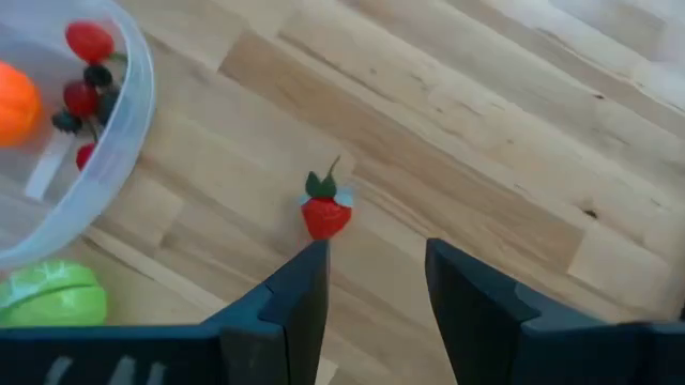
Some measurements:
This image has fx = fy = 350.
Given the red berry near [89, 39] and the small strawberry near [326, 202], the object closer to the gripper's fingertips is the small strawberry.
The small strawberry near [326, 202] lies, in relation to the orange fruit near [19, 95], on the right side of it in the image.
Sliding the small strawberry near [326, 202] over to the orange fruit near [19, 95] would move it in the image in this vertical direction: up.
